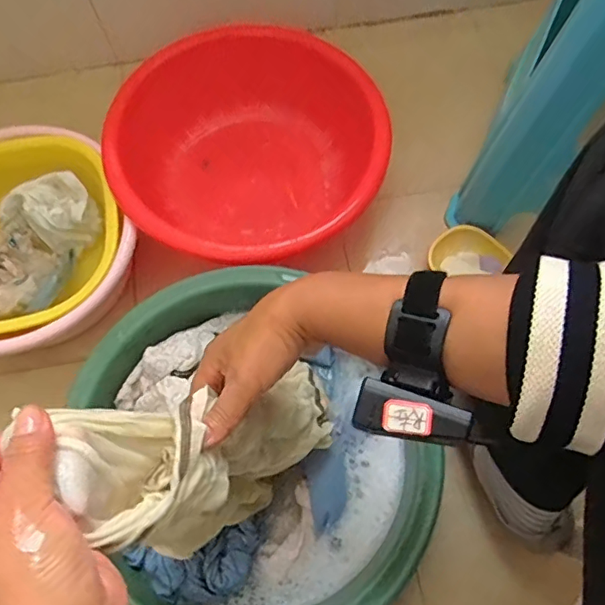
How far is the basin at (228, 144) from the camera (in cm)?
72.7
